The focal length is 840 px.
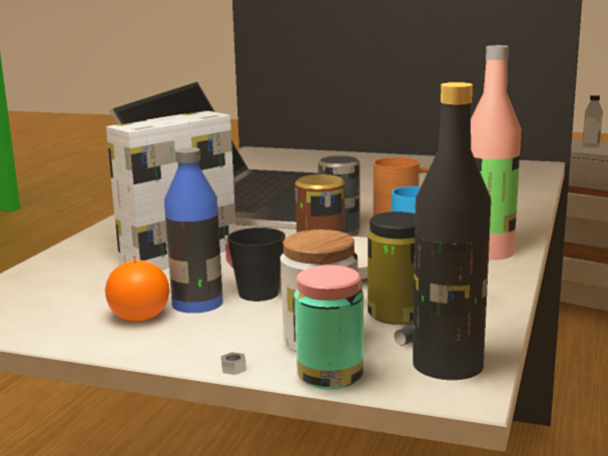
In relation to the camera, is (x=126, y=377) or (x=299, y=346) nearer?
(x=299, y=346)

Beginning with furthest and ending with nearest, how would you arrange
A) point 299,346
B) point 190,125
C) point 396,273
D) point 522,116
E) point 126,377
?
1. point 522,116
2. point 190,125
3. point 396,273
4. point 126,377
5. point 299,346

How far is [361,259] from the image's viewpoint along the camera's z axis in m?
1.223

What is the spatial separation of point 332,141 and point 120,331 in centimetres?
103.6

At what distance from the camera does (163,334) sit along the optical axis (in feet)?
3.302

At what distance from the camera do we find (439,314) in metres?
0.861

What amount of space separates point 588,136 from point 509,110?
160.0 cm

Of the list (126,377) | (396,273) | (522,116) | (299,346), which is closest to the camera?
(299,346)

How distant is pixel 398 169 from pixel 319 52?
2.079 ft

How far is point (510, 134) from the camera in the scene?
117.5 cm

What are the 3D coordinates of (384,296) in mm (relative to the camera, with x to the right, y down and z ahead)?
(95, 81, 1005)

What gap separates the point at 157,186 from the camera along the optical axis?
1.184 m

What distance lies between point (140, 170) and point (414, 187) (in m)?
0.429

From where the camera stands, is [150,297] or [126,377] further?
[150,297]

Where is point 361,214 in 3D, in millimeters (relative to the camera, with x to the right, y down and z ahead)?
(99, -23, 1462)

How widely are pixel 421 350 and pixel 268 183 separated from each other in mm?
798

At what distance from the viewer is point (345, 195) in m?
1.312

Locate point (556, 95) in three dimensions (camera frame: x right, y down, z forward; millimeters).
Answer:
(527, -276, 1766)

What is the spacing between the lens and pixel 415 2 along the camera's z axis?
5.923ft

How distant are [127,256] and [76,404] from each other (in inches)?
41.66

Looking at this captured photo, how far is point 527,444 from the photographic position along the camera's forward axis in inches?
75.38

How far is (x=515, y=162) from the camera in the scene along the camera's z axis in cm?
119.5

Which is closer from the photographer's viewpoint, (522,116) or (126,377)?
(126,377)
